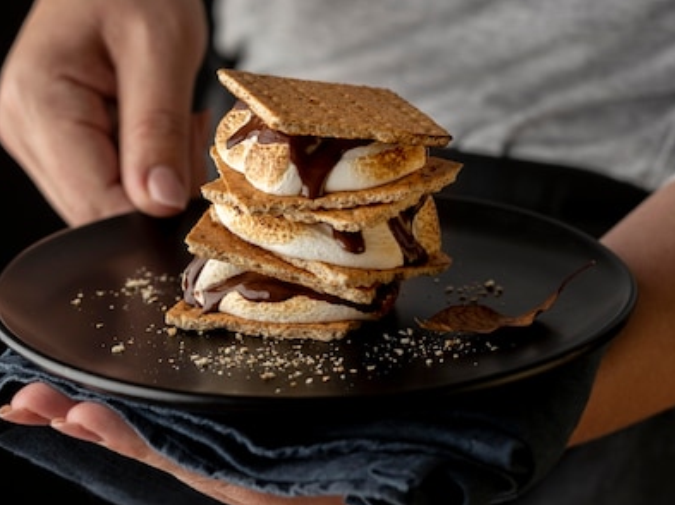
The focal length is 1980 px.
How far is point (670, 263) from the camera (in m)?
0.692
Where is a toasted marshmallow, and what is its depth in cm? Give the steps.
Pixel: (287, 174)
Edge pixels: (217, 152), (421, 167)
Span in the image = sqrt((421 - 217)**2 + (167 - 152)**2) = 205 px
Actual span ~ 6.6 cm
Distance = focal length * actual span / span in the image = 1980 * 6.6 / 205 = 63.7 cm
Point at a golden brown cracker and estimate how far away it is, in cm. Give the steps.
Pixel: (334, 109)
Edge pixels: (218, 79), (450, 136)
Span in the image = sqrt((450 - 218)**2 + (136 - 79)**2) = 239 px
Actual span ~ 7.7 cm
Distance = focal length * actual span / span in the image = 1980 * 7.7 / 239 = 63.8 cm
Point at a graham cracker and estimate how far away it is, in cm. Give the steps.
Pixel: (308, 268)
Edge pixels: (188, 248), (449, 265)
Span in the image = sqrt((449 - 188)**2 + (265 - 248)**2) = 262 px
Actual span ~ 8.5 cm
Distance = focal length * actual span / span in the image = 1980 * 8.5 / 262 = 64.2 cm
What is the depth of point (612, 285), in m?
0.647
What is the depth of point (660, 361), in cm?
68.0
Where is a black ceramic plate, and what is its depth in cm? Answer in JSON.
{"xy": [394, 356], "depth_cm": 61.1}
